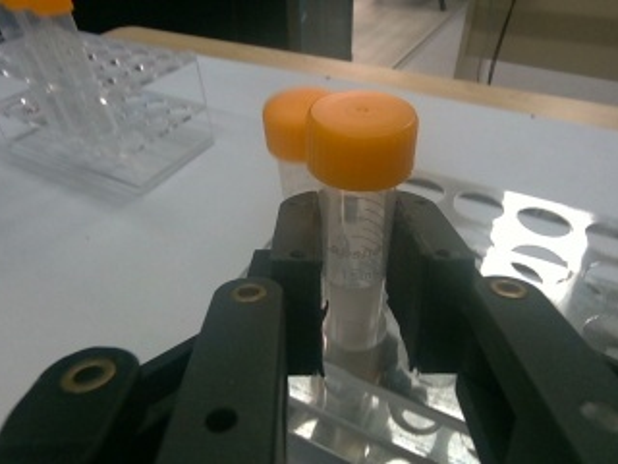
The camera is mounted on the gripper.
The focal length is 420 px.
Q1. The spot at (213, 285): how much farther than the spot at (528, 379)? I need it in cm. Just the number.
A1. 17.9

Q2. Please give distance of the metal rack near (593, 261) from the spot at (255, 225). I need it in cm. Just the number.
A2. 18.5

Q3. camera to the metal rack near (593, 261) distance pls
I need it in cm. Just the number.
A3. 13.5

Q4. What's the camera's distance to the spot at (255, 219)? I need it in cm. Just the number.
A4. 27.3

Q5. please estimate depth for the spot at (141, 192)
I need it in cm. Just the number.
A5. 29.8

Q6. Distance of the spot at (60, 238) from camera < 60 centimetres?
A6. Yes

